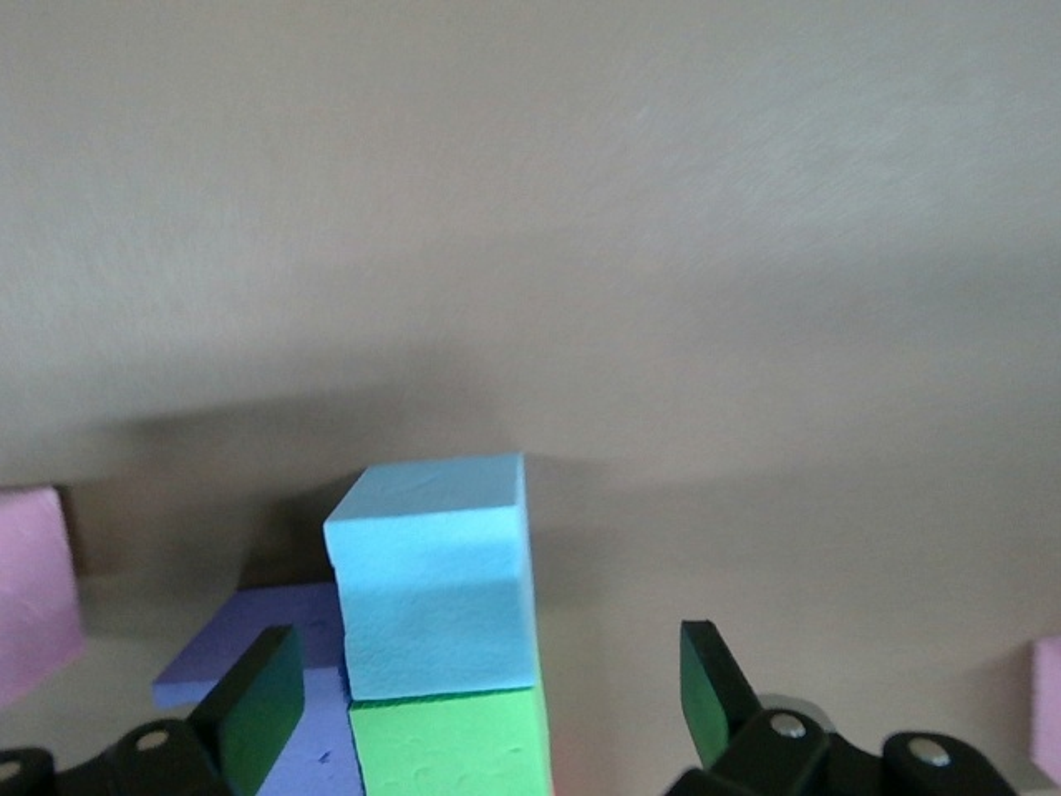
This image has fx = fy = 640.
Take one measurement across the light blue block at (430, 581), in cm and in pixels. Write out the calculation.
True span ≈ 7.8 cm
Edge pixels: (421, 461), (439, 694)
Span in pixels = sqrt((439 - 421)^2 + (694 - 461)^2) = 234 px
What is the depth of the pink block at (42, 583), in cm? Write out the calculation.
True span ≈ 7.0 cm
Edge pixels: (42, 490), (42, 679)
Span in pixels = 679 - 490 = 189 px
Distance = focal length * true span / span in pixels = 640 * 7.0 / 189 = 23.7 cm
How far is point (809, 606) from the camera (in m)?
0.26
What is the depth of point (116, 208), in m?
0.23
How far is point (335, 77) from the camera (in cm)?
21.9
